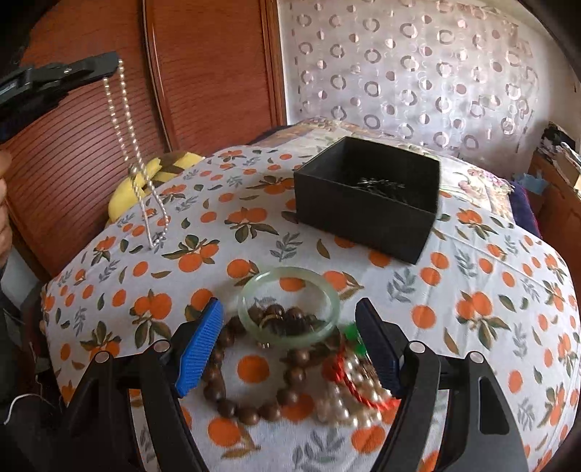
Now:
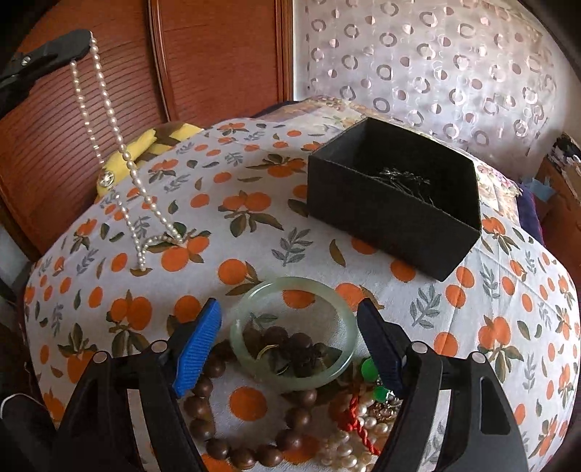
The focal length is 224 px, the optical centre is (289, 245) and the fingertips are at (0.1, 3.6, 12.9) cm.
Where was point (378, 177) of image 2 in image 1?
[356, 186]
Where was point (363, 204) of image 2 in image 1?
[343, 209]
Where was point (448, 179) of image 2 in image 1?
[419, 182]
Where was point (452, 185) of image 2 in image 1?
[423, 186]
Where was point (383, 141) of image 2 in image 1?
[361, 155]
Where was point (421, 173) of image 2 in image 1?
[395, 179]
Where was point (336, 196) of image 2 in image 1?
[319, 204]
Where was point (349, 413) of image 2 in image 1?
[338, 368]
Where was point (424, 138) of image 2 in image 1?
[396, 149]
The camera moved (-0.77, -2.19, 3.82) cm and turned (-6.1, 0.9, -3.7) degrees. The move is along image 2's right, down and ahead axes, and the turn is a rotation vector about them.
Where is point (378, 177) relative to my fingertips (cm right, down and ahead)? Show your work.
Same point in image 1: (356, 186)
Lens distortion: too large to triangulate
Depth: about 20.4 cm
Right of the camera: about 8.9 cm
Down from the camera: about -6.7 cm
Offset = (right, down, depth) - fingertips = (8.9, -6.7, 20.4) - (0.1, 3.6, 12.9) = (8.8, -10.3, 7.5) cm
Would the fingertips close on that exact spot? no
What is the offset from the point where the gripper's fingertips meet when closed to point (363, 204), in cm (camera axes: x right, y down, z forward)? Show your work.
Same point in image 1: (343, 209)
Lens distortion: too large to triangulate
Depth: about 14.3 cm
Right of the camera: about 5.0 cm
Down from the camera: about -2.7 cm
Offset = (right, down, depth) - fingertips = (5.0, -2.7, 14.3) - (0.1, 3.6, 12.9) = (4.9, -6.3, 1.4) cm
Would the fingertips close on that exact spot? no
